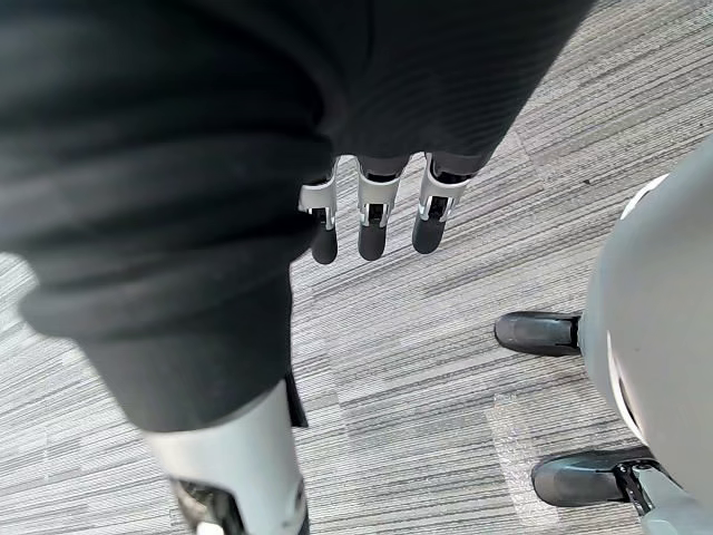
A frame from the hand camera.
Depth check: which is nearer the camera, the surface at 311,489 or the surface at 611,430? -> surface at 611,430
The surface at 412,298 — depth (cm)? -> 61.7
How far away from the viewer does the surface at 519,217 sit (cm)? -> 56.6
So how far away from us is the surface at 702,480 in this picture (cm)? -> 15.1
Checking: how far is the surface at 605,430 from my camera right now (cm)? -> 48.4
Estimate depth: the surface at 580,77. Answer in cm. -> 56.2
